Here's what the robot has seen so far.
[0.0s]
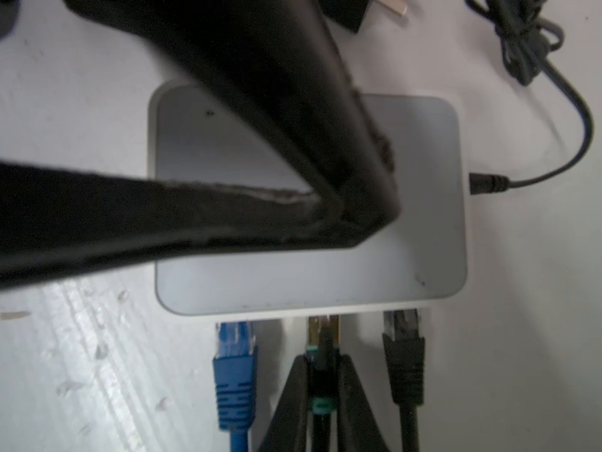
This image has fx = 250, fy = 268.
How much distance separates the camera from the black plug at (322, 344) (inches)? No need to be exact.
3 inches.

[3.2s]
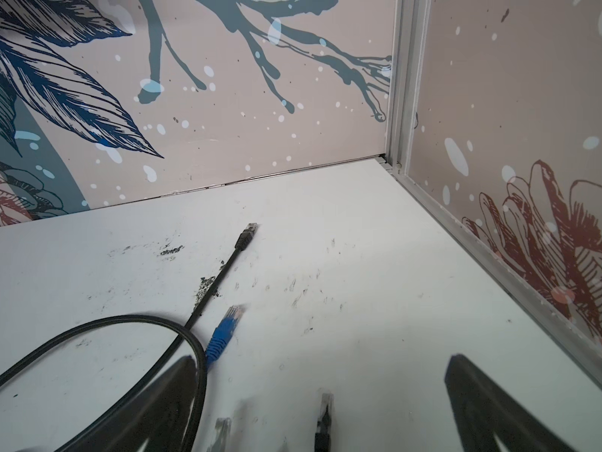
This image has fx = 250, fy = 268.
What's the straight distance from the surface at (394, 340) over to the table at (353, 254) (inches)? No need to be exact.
4 inches.

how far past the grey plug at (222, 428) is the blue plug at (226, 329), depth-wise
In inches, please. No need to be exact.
2 inches.

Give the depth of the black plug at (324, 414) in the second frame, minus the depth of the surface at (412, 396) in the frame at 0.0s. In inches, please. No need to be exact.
4 inches.

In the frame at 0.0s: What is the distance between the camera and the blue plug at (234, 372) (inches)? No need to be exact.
3 inches.

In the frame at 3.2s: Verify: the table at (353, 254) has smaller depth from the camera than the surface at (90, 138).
Yes.

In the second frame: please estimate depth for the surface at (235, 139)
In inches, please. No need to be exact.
18 inches.

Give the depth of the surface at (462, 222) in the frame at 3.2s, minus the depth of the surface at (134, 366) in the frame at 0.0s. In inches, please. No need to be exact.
11 inches.

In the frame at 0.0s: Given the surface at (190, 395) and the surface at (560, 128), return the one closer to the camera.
The surface at (190, 395).

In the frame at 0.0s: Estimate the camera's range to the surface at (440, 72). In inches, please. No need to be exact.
5 inches.

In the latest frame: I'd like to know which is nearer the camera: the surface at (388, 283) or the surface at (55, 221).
The surface at (388, 283).

